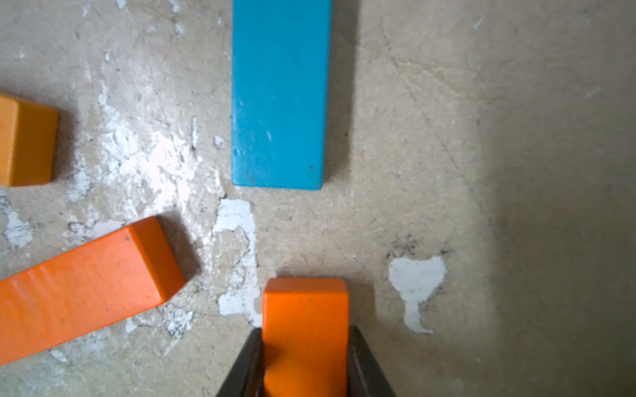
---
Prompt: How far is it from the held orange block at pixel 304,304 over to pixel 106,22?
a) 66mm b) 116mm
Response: b

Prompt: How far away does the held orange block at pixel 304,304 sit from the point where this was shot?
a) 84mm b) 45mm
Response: a

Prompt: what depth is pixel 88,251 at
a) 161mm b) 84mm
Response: b

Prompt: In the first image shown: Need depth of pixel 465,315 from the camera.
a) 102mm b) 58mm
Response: a

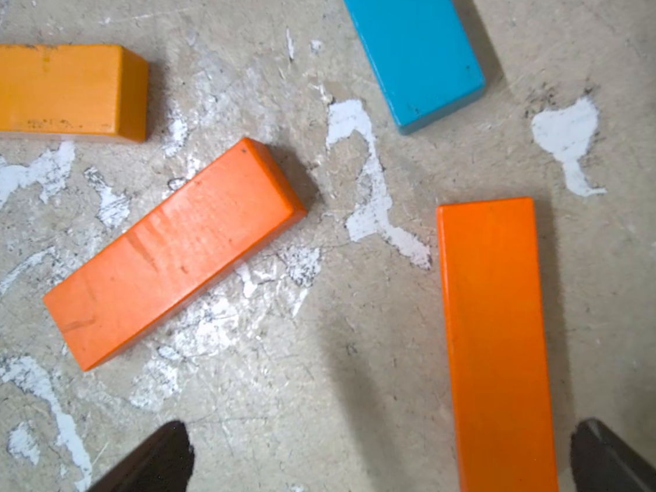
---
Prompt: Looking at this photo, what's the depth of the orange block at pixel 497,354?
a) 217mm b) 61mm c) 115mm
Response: c

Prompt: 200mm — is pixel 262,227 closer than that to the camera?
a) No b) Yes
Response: b

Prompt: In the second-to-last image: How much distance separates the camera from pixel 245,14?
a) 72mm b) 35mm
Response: a

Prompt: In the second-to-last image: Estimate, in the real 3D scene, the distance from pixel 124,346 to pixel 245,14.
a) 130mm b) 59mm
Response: a

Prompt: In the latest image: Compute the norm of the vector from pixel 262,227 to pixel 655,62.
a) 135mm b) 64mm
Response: a

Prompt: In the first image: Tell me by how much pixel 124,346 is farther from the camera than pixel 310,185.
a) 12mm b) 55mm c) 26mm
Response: c

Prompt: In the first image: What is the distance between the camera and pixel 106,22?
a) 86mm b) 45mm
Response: a

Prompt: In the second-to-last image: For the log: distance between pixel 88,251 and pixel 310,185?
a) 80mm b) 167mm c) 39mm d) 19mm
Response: a

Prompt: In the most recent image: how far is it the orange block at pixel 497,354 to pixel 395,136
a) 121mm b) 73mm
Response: b

